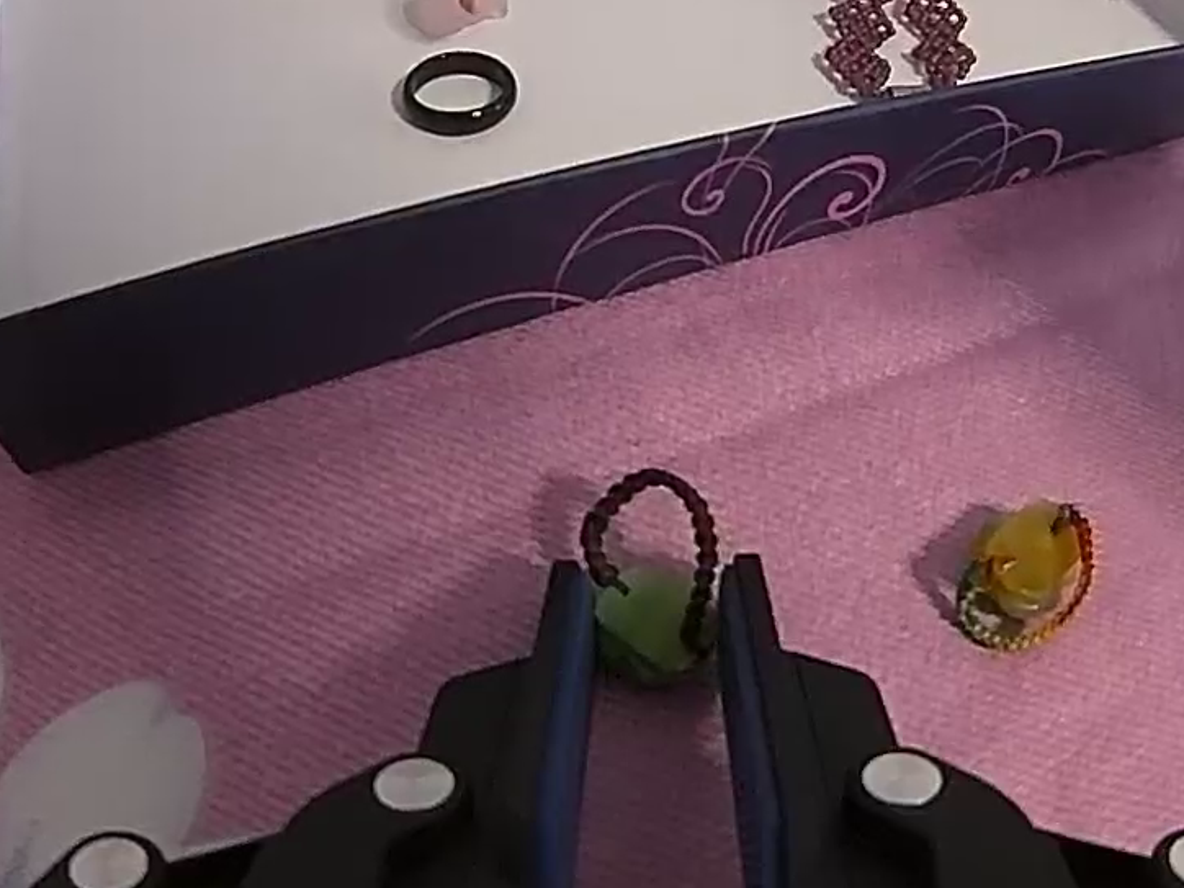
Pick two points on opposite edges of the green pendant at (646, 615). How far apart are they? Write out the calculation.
Physical size ≈ 1.6 cm
Edge pixels: (643, 564), (652, 685)
Size in the image = sqrt((652 - 643)^2 + (685 - 564)^2) = 121 px
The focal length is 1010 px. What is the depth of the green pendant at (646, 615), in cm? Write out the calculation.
Distance = focal length * physical size / size in the image = 1010 * 1.6 / 121 = 13.4 cm
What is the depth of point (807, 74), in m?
0.21
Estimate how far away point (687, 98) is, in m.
0.20
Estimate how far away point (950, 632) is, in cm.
13.3
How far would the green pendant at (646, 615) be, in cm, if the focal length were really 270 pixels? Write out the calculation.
Distance = focal length * physical size / size in the image = 270 * 1.6 / 121 = 3.6 cm
